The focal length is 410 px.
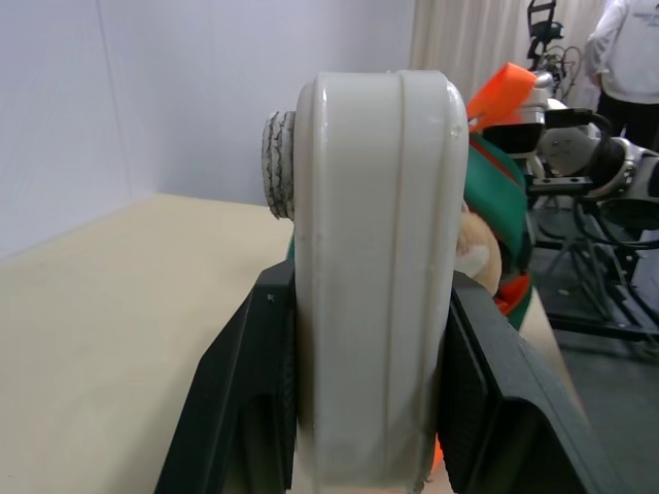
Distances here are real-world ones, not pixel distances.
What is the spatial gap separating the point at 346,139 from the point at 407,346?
3.5 cm

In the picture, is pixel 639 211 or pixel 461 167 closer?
pixel 461 167

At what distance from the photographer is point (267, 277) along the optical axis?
3.12 inches

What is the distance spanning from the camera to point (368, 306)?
6.6cm

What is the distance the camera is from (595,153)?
32.0 centimetres

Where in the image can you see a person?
(628, 50)

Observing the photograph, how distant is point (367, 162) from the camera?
64 millimetres

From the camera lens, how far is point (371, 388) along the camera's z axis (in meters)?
0.069

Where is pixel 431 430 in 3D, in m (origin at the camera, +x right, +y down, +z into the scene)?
(0.018, 0.032, 0.071)

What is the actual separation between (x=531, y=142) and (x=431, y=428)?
0.250 meters

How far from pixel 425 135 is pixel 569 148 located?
316 mm

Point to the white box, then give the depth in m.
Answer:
(376, 257), 0.065 m

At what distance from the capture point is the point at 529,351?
60mm

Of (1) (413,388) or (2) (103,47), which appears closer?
(1) (413,388)

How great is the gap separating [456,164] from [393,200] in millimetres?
12

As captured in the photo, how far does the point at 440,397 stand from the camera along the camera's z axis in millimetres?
72

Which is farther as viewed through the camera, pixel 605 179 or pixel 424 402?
pixel 605 179

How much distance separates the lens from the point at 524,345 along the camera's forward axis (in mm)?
61

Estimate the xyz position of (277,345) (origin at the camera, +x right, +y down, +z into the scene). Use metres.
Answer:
(-0.008, 0.015, 0.062)
